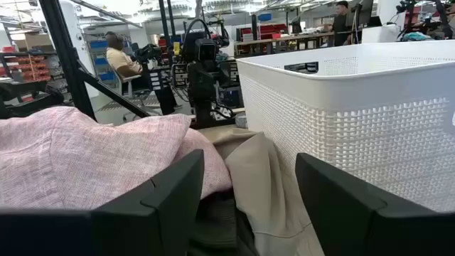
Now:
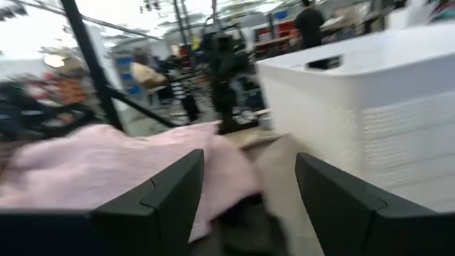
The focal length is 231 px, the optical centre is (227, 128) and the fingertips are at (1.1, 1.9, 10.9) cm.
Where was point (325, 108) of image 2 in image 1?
[300, 109]
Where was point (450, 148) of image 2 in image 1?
[406, 155]
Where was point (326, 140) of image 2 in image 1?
[298, 140]
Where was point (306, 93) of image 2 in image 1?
[283, 93]
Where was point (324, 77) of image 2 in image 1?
[302, 79]
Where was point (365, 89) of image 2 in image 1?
[339, 94]
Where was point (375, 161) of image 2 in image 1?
[342, 163]
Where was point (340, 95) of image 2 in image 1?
[316, 97]
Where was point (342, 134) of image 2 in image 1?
[313, 135]
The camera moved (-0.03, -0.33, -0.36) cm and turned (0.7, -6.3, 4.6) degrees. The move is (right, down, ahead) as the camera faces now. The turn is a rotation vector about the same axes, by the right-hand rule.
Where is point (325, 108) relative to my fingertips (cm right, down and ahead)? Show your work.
In image 1: (300, 109)
Lens distortion: small
With the camera's turn undone = (300, 109) rotated by (-0.7, 6.3, -4.6) degrees = (327, 104)
Shift in y = 104 - 108 = -4 px, too small to triangulate
Depth ≈ 18.7 cm
Right of the camera = (x - centre x) * depth / focal length = (325 - 227) * 18.7 / 231 = 7.9 cm
Down from the camera = (y - centre y) * depth / focal length = (108 - 128) * 18.7 / 231 = -1.6 cm
Offset = (right, down, depth) - fingertips = (7.9, -1.6, 18.7) - (1.1, 1.9, 10.9) = (6.8, -3.5, 7.8) cm
Between the fingers? no
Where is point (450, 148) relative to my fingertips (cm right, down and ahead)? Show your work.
In image 1: (406, 155)
Lens distortion: small
With the camera's turn undone = (406, 155) rotated by (-0.7, 6.3, -4.6) degrees = (453, 144)
Shift in y = 144 - 148 = -4 px, too small to triangulate
Depth ≈ 17.4 cm
Right of the camera ≈ 17.0 cm
Down from the camera ≈ 1.5 cm
Offset = (right, down, depth) - fingertips = (17.0, 1.5, 17.4) - (1.1, 1.9, 10.9) = (15.9, -0.4, 6.5) cm
Between the fingers? no
